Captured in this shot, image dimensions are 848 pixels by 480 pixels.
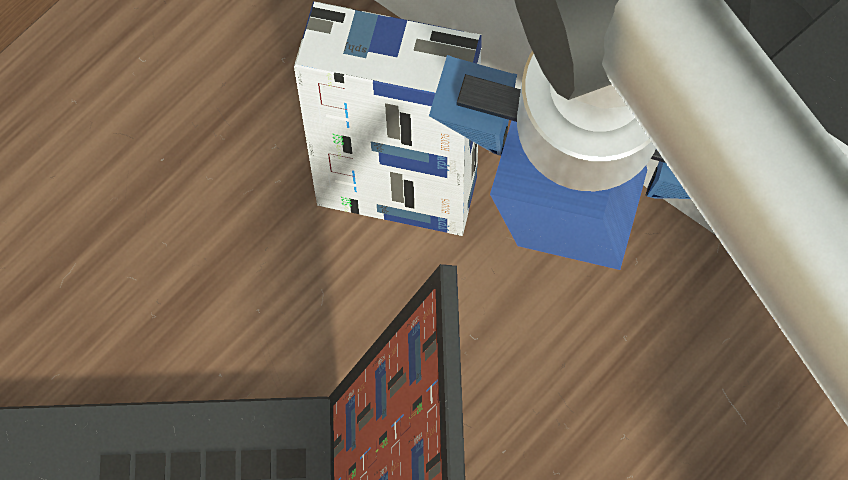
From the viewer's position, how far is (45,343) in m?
1.021

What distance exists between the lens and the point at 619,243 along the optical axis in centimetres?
91.5

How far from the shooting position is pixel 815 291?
0.531 m

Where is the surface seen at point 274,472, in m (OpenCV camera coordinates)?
(-0.080, 0.125, 0.978)

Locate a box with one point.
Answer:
(384,118)

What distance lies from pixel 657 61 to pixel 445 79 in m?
0.235

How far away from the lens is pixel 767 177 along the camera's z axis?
555mm

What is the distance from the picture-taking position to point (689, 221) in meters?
1.044

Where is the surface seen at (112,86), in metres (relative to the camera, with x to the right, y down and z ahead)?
(-0.186, -0.091, 1.083)

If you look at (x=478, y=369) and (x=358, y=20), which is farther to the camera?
(x=478, y=369)

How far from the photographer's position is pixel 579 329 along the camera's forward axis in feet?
3.346

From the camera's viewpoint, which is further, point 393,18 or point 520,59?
point 520,59

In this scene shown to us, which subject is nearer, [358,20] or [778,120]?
[778,120]

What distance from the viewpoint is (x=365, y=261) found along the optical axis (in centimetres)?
103.7

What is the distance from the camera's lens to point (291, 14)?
1100 millimetres

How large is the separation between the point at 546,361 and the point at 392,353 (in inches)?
6.14

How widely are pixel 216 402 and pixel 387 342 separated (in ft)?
0.470

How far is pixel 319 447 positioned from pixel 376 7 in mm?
281
